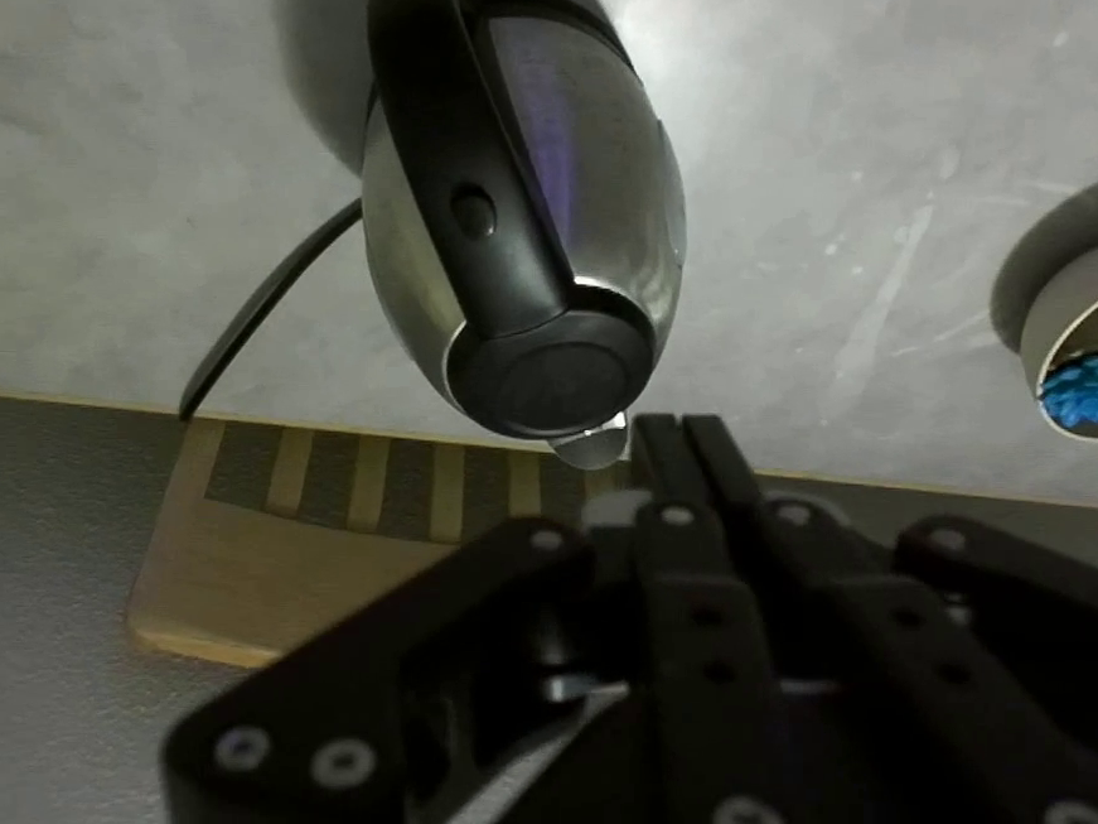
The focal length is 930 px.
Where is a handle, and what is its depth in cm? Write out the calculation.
Position in the image: (429, 78)
Edges: (405, 169), (504, 128)
Apparent span = √((504 - 405)² + (169 - 128)²) = 107 px
Real span ≈ 3.6 cm
Depth = focal length · real span / apparent span = 930 · 3.6 / 107 = 31.3 cm
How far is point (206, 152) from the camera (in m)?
0.531
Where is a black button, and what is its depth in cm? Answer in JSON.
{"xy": [474, 211], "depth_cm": 31.5}
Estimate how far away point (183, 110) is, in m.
0.513
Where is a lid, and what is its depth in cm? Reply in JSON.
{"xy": [554, 376], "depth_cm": 36.0}
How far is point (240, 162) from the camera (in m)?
0.536
